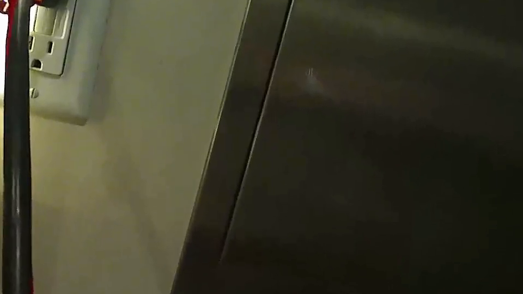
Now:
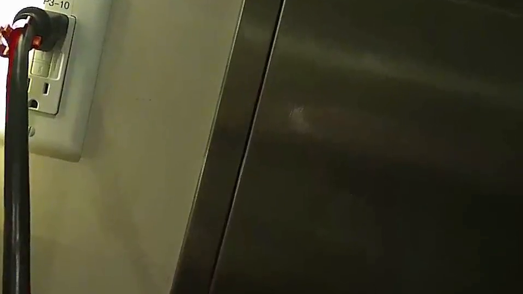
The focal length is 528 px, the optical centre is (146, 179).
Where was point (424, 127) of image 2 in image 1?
[445, 92]
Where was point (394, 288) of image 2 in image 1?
[408, 258]
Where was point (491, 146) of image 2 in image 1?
[513, 114]
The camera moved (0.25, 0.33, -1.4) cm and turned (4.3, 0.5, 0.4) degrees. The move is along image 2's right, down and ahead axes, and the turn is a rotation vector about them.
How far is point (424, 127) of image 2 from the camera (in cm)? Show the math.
In image 1: (445, 92)
Lens distortion: too large to triangulate
Estimated depth ≈ 36.8 cm
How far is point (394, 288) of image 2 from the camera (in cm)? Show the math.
In image 1: (408, 258)
Lens distortion: too large to triangulate
Estimated depth ≈ 39.1 cm
